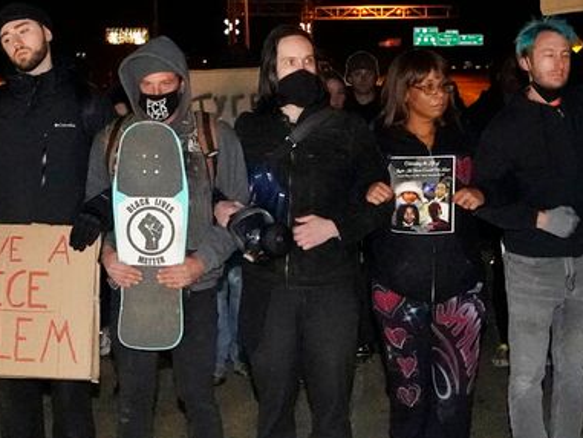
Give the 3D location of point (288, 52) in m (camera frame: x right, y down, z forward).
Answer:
(-0.01, -0.69, 4.70)

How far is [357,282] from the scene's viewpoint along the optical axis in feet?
16.1

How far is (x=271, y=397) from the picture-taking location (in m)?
4.85

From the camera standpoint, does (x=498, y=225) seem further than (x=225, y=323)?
No

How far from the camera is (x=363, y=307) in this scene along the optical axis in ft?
16.6

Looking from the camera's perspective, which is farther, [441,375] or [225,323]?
[225,323]

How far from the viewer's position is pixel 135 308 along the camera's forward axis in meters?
4.70

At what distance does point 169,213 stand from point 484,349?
13.5ft

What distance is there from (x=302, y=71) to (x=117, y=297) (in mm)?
1248

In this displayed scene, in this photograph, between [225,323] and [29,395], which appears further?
[225,323]

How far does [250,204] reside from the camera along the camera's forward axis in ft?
15.9

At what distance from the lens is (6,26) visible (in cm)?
492

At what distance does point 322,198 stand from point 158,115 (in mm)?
756

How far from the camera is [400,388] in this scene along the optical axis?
16.8 feet

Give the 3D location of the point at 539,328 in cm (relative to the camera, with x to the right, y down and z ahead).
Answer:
(111, 49, 504)

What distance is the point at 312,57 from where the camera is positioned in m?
4.74

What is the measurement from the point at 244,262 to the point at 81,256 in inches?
27.4

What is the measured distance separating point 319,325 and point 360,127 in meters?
0.85

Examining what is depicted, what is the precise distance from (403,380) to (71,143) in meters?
1.80

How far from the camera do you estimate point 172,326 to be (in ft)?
15.4

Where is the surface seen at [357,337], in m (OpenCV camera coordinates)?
(0.28, 0.51, 4.88)
